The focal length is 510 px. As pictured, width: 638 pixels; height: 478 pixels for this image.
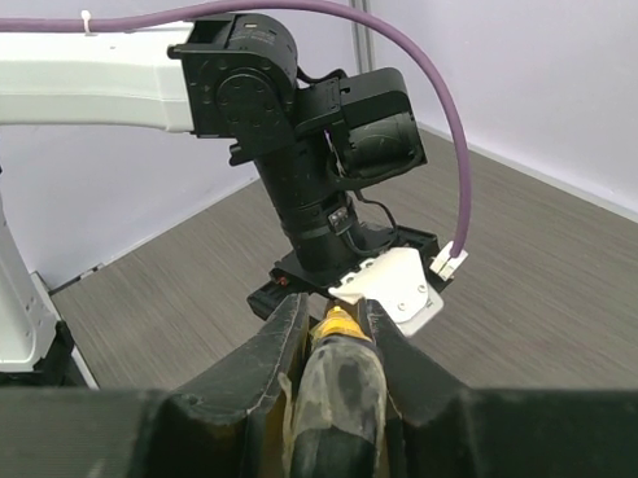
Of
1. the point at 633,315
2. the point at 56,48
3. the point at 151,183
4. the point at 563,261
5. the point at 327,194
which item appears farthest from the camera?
the point at 151,183

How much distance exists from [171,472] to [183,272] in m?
0.77

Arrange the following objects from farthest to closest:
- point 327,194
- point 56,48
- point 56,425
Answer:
point 327,194 > point 56,48 > point 56,425

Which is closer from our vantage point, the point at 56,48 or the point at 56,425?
the point at 56,425

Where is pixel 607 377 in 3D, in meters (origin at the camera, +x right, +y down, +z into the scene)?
(0.320, 0.154, 0.543)

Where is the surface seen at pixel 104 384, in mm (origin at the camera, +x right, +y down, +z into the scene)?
(-273, 186, 653)

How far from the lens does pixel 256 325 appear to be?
0.68 m

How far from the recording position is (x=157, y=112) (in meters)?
0.31

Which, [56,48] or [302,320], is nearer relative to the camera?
[302,320]

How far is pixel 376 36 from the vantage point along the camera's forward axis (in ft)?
3.22

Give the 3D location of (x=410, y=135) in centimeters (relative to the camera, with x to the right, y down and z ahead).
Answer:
(6.0, -6.7, 32.9)

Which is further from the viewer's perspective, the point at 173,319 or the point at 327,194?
the point at 173,319

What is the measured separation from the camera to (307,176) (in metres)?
0.35

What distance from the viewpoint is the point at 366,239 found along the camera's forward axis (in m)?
0.39

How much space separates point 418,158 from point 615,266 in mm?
458

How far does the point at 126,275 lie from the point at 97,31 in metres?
0.55

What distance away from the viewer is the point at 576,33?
2.206ft

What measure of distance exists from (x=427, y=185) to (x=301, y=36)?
36.1 cm

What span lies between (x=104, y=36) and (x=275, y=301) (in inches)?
8.69

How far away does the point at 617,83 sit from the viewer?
0.66 m

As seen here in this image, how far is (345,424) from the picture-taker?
0.267ft

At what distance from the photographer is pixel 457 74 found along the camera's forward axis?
87.4 centimetres

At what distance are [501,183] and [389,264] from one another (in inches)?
21.12
